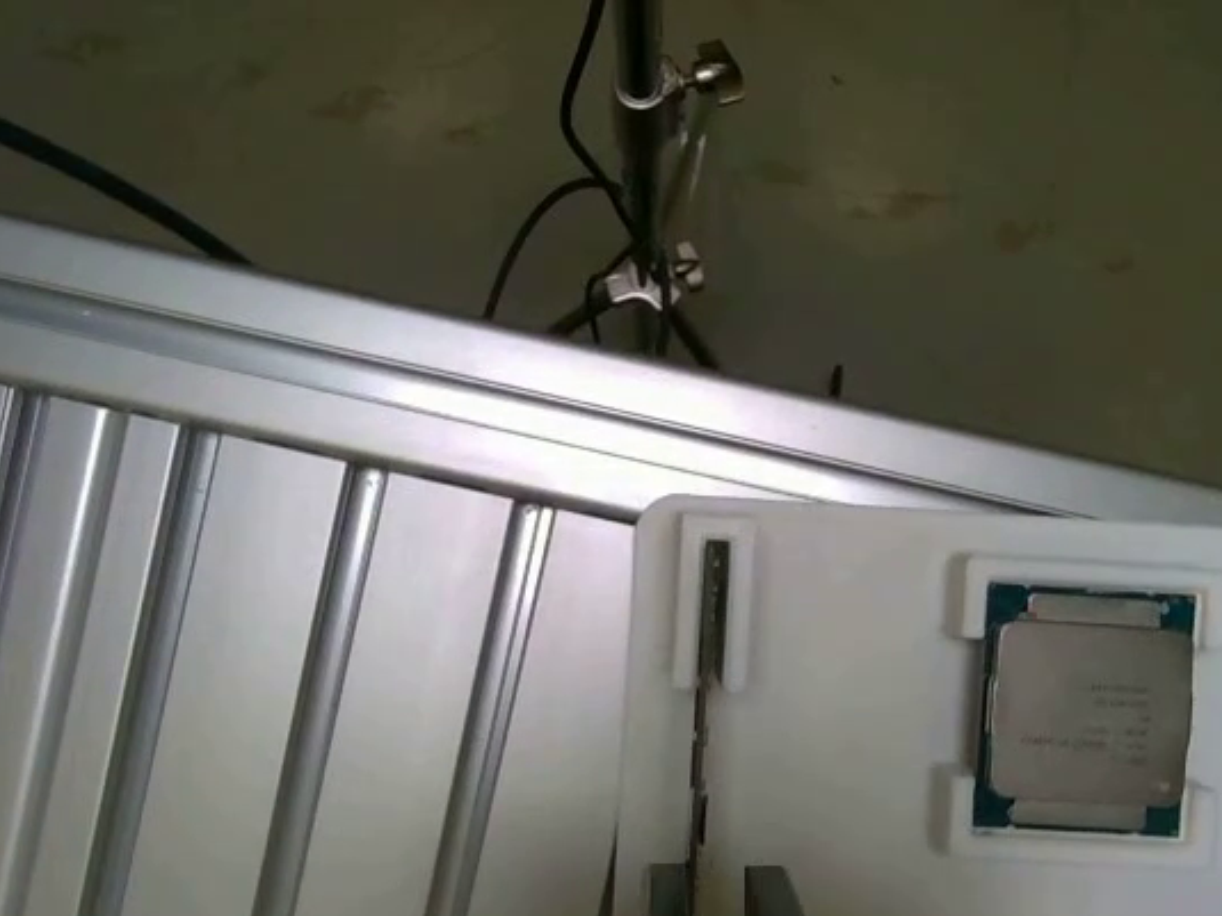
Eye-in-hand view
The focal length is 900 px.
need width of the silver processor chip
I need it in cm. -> 4
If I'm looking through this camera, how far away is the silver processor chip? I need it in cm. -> 19
